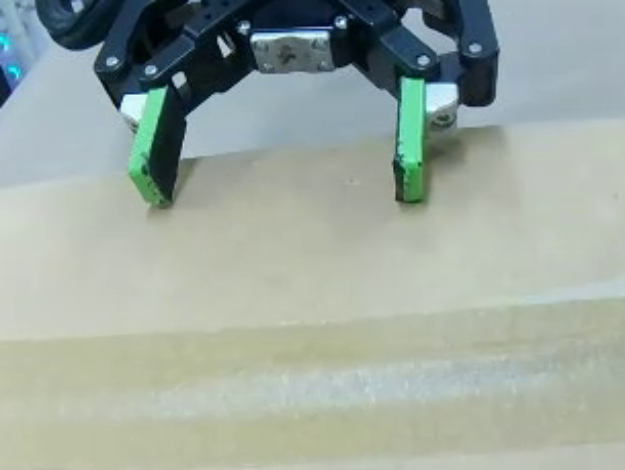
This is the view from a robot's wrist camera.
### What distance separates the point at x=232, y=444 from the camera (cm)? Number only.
18.0

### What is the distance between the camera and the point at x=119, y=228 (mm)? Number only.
263

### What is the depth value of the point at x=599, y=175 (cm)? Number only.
24.7

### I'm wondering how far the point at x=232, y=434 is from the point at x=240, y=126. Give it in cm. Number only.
40.4

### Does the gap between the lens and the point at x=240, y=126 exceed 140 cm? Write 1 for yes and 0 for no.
0

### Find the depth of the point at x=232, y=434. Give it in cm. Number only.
18.2

